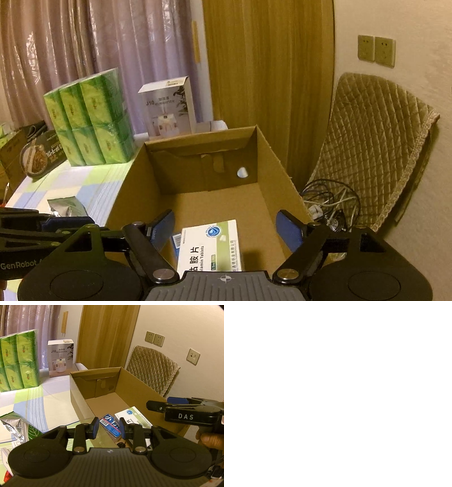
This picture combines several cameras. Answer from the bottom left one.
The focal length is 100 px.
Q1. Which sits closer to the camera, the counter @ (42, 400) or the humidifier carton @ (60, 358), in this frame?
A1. The counter @ (42, 400) and the humidifier carton @ (60, 358) differ in depth, and the closer of them is the counter.

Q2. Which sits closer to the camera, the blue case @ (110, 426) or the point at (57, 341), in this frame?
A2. The blue case @ (110, 426) and the point at (57, 341) differ in depth, and the closer of them is the blue case @ (110, 426).

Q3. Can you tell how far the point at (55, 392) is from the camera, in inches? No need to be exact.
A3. The point at (55, 392) is at a depth of 16 in.

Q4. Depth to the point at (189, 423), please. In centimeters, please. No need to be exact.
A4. The z-distance from the camera to the point at (189, 423) is 9 cm.

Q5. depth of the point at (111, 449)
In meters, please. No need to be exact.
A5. The estimated depth of the point at (111, 449) from the camera is 0.06 m.

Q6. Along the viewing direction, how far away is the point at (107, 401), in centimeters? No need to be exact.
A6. The point at (107, 401) appears at a camera distance of 43 cm.

